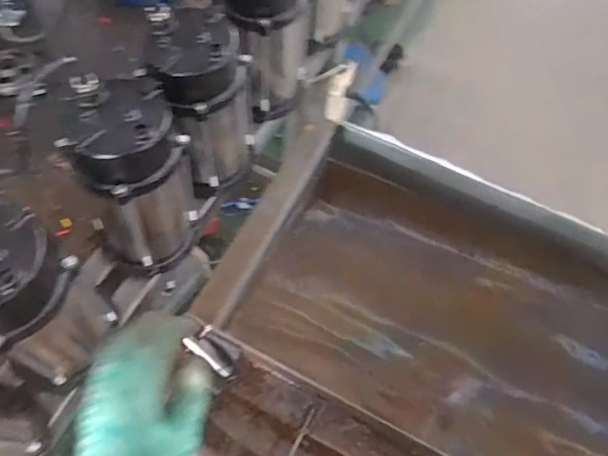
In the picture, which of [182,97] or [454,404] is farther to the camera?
[454,404]

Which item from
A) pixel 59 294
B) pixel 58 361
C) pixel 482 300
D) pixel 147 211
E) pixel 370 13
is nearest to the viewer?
pixel 59 294

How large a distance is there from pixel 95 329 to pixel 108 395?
265 mm

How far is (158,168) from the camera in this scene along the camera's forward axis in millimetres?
535

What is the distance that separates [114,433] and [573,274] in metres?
0.792

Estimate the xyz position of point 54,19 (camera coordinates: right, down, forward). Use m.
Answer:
(-0.497, -0.415, 0.939)

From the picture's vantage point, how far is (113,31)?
95.5 centimetres

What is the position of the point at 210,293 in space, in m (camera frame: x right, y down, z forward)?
(-0.136, 0.095, 0.711)

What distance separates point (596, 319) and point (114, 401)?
815mm

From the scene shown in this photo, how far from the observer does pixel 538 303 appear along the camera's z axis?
86.3 cm

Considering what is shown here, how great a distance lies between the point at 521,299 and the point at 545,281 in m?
0.073

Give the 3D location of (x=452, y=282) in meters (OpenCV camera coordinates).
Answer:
(0.265, 0.098, 0.927)

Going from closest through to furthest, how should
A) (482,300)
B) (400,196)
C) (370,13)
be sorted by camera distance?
(482,300) < (400,196) < (370,13)

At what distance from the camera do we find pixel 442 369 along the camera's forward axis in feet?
2.557

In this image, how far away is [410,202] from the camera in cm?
102.7

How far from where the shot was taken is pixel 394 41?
6.804 ft

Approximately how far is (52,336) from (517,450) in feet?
2.137

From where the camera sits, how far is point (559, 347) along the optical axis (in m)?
0.847

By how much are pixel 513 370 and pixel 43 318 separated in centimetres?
77.7

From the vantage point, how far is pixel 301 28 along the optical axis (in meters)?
0.752

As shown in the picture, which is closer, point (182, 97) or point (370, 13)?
point (182, 97)

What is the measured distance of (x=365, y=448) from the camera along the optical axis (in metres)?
0.621
